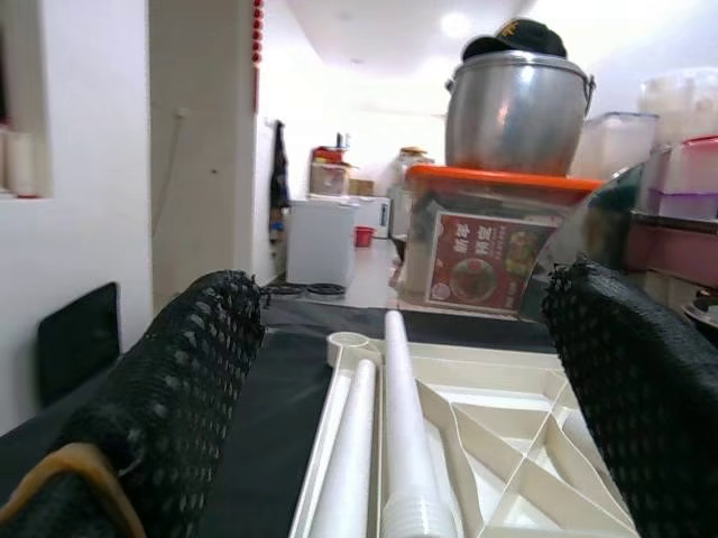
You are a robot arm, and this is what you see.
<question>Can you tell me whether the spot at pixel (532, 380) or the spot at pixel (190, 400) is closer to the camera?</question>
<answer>the spot at pixel (190, 400)</answer>
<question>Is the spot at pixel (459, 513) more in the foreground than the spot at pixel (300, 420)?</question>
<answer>yep</answer>
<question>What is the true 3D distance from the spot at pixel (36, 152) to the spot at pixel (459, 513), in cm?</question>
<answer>approx. 145.8 centimeters</answer>
